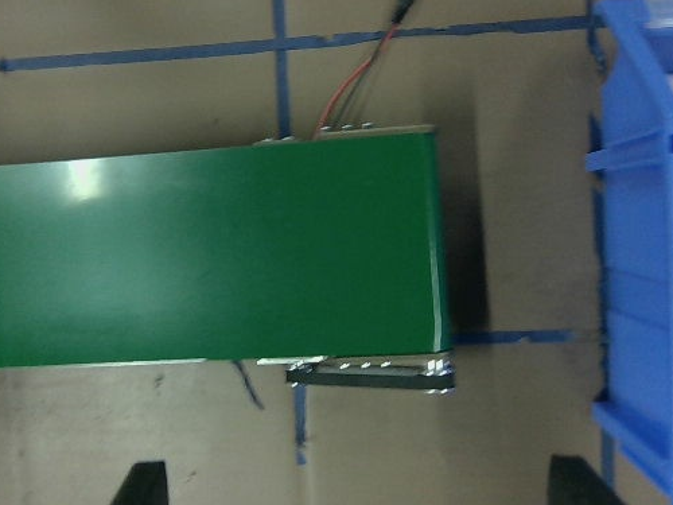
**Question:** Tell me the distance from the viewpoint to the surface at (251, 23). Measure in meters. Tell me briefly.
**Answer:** Along the camera's viewing axis, the surface at (251, 23) is 0.493 m out.

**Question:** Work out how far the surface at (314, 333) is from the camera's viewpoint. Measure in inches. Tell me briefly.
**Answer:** Measured from the camera, the surface at (314, 333) is 17.0 in away.

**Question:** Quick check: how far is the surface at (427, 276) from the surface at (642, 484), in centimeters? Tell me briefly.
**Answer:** From the surface at (427, 276) to the surface at (642, 484) it is 25.2 cm.

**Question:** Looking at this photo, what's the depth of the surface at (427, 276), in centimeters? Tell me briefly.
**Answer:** Along the camera's viewing axis, the surface at (427, 276) is 42.4 cm out.

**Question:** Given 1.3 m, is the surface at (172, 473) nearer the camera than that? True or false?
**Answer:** True

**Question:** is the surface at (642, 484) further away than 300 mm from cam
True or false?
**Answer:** True

